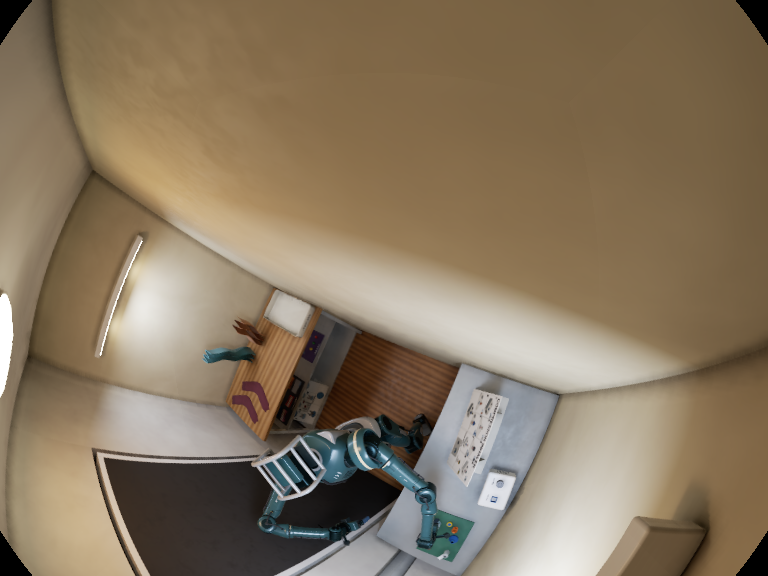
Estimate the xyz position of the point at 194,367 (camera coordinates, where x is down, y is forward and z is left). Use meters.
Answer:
(0.607, 1.682, 1.446)

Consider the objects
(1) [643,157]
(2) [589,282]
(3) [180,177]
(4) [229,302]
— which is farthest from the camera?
(4) [229,302]

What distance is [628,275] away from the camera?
0.149 metres

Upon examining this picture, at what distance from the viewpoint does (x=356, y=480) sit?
179.8 centimetres

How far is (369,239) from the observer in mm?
323

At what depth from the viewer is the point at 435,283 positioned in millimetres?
374

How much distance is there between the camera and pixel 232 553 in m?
0.602

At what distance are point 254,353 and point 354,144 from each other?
2.178 m

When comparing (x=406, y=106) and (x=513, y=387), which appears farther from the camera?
(x=513, y=387)

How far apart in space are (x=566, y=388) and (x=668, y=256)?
986 millimetres

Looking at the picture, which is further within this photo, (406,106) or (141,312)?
(141,312)

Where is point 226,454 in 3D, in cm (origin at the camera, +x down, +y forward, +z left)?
(106.4, 132.1, 100.6)

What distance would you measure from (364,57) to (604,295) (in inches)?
10.08

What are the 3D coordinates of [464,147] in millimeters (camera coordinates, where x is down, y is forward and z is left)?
(-77, 131, -44)

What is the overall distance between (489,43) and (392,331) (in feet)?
4.370

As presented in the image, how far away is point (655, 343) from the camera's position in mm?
207

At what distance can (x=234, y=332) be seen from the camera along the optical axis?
6.427 ft

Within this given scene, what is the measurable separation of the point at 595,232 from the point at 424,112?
0.127m

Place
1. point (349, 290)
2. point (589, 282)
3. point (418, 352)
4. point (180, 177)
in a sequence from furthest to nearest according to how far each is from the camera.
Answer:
point (418, 352)
point (349, 290)
point (180, 177)
point (589, 282)

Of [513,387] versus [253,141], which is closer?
[253,141]

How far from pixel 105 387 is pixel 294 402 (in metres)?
1.518

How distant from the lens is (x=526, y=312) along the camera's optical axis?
12.66 inches

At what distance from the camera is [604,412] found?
1.633 ft
